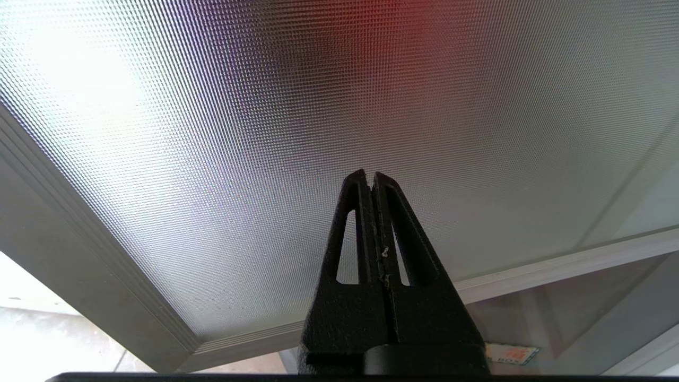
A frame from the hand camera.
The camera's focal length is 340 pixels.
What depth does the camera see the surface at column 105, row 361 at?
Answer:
1127 mm
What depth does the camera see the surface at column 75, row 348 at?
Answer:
1158 mm
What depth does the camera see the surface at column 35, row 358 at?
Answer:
1140 mm
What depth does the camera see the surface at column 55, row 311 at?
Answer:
1226 mm
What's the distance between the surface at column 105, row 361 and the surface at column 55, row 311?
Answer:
299 mm
